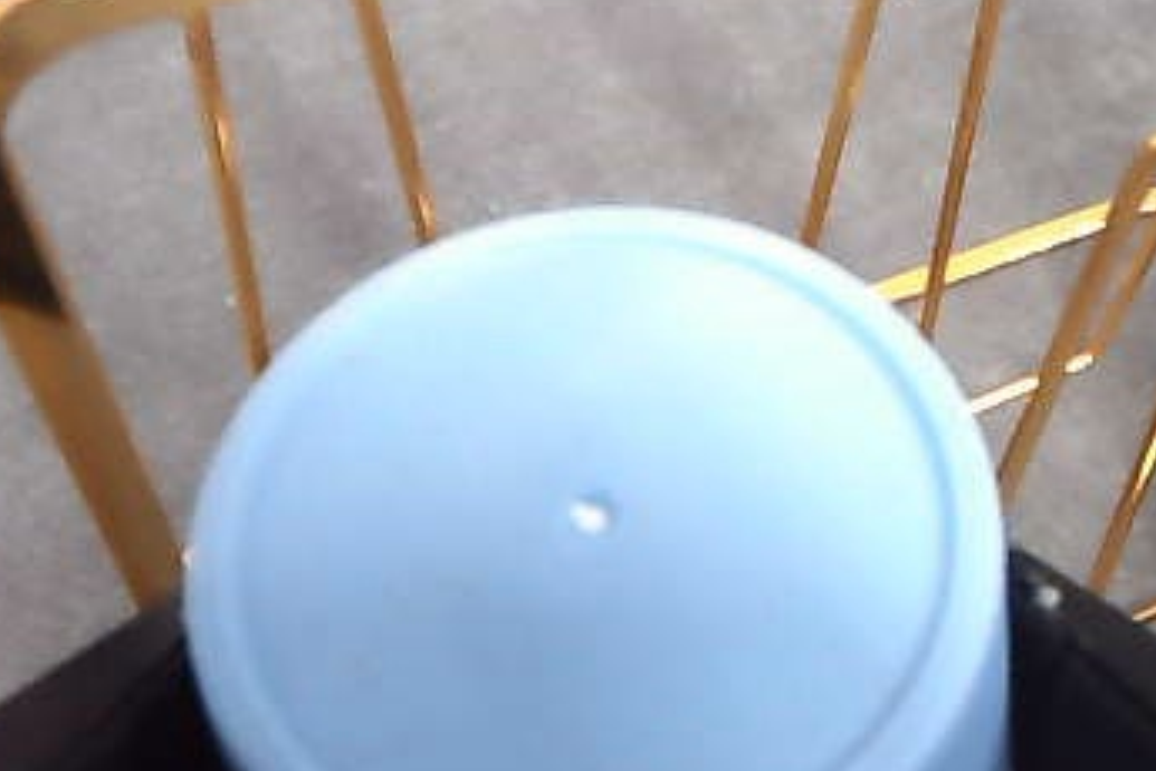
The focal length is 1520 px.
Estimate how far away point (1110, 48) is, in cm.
37.5
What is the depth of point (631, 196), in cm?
34.0
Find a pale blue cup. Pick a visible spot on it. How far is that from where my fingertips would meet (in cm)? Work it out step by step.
Where the fingertips would meet: pixel (620, 611), depth ≈ 13.3 cm
Pale blue cup: pixel (601, 554), depth ≈ 9.8 cm
Forward = object depth − fingertip depth = 9.8 − 13.3 = -3.5 cm
Right of the fingertips ≈ -0.1 cm
Down from the fingertips ≈ -1.1 cm
Straight-line distance = √(forward² + right² + down²) = √((-3.5)² + (-0.1)² + (-1.1)²) = 3.7 cm
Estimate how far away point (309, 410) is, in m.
0.107
